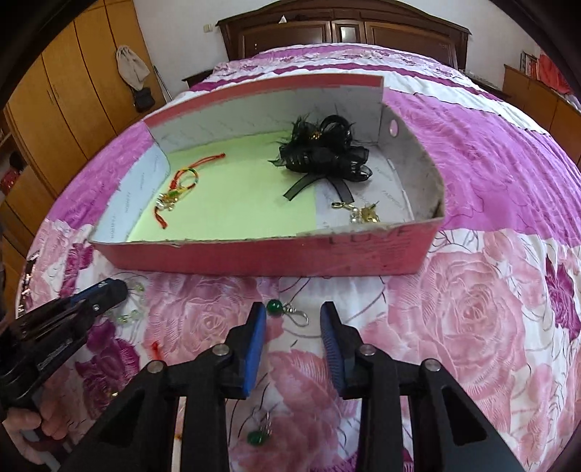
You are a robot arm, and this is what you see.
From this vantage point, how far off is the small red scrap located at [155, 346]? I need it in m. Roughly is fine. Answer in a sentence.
The camera sees the small red scrap located at [155, 346] at a depth of 0.12 meters.
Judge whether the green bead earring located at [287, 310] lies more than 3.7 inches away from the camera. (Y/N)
Y
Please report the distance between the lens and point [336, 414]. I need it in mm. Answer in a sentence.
The range from the camera to point [336, 414] is 91 millimeters.
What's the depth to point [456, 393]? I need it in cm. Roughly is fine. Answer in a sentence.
From the viewpoint of this photo, point [456, 393] is 5 centimeters away.
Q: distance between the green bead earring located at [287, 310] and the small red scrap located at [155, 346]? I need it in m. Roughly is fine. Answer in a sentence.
In the real scene, the green bead earring located at [287, 310] and the small red scrap located at [155, 346] are separated by 0.10 meters, point to point.
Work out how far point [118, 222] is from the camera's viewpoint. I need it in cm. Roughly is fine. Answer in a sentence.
Point [118, 222] has a depth from the camera of 18 centimeters.
